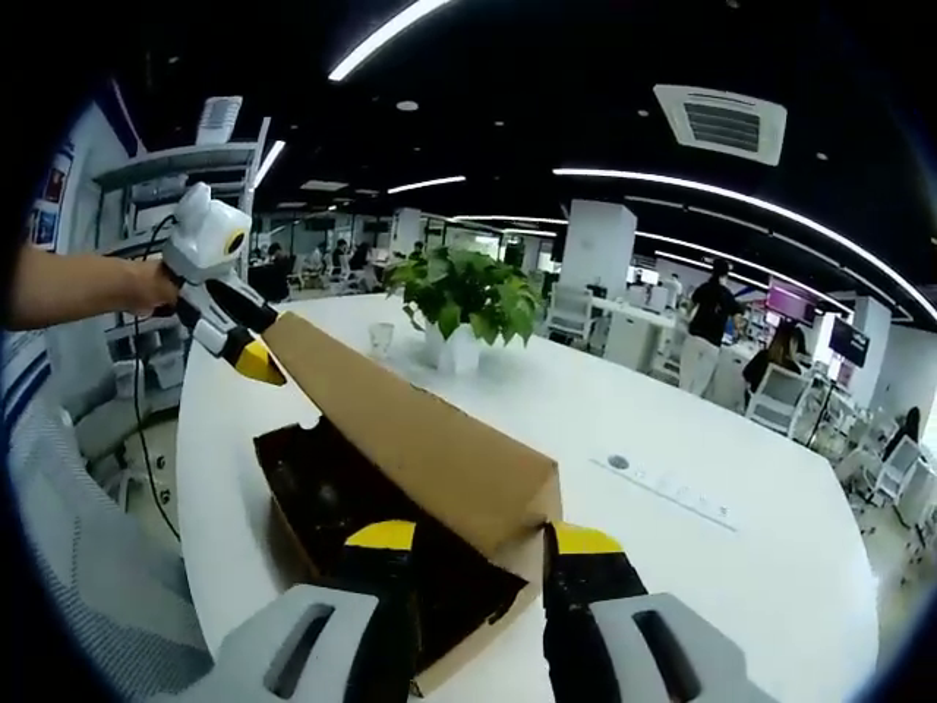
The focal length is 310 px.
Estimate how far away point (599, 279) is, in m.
4.978
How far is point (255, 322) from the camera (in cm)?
26.0
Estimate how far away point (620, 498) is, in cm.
39.2
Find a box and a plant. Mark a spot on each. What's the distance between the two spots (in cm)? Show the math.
Box: at (476, 489), depth ≈ 10.2 cm
Plant: at (457, 286), depth ≈ 62.7 cm
Gap in the image plane ≈ 23.3 cm
Depth gap = 62.7 - 10.2 = 52.5 cm
Straight-line distance = √(gap in the image plane² + depth gap²) = √(23.3² + 52.5²) = 57.4 cm
